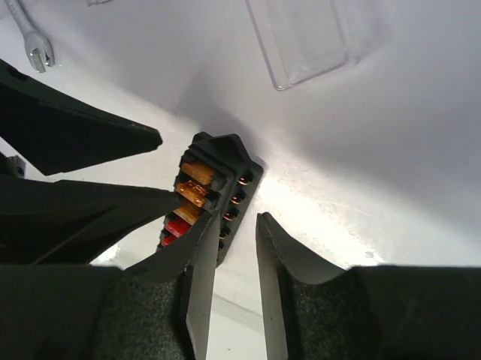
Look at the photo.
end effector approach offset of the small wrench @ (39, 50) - 6.8 inches
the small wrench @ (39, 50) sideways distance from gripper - Left 6.9 inches
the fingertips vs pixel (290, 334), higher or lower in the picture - Higher
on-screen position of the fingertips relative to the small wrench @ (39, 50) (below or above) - Below
